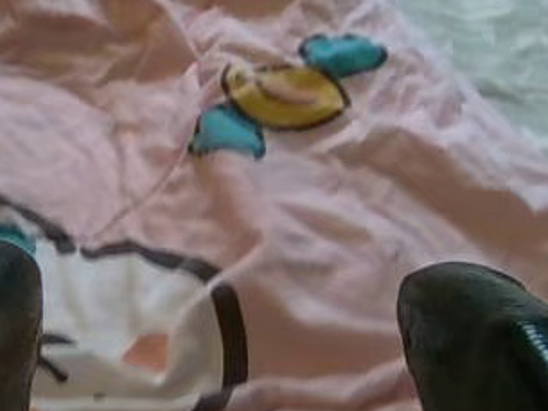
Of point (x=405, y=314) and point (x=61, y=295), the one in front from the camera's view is point (x=405, y=314).
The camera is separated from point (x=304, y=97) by 15.8 inches.
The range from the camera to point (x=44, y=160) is 14.8 inches.
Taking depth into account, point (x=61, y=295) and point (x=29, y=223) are 1.9 inches apart.
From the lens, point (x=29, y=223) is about 13.5 inches away.
